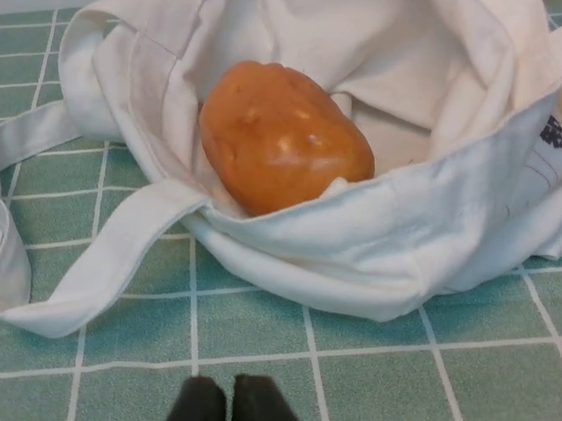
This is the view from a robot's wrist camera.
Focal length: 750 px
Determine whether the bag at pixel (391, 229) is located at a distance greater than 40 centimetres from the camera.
No
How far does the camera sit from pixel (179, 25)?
Pixel (179, 25) sits about 36.7 centimetres away.
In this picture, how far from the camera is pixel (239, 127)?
About 32.5 centimetres.
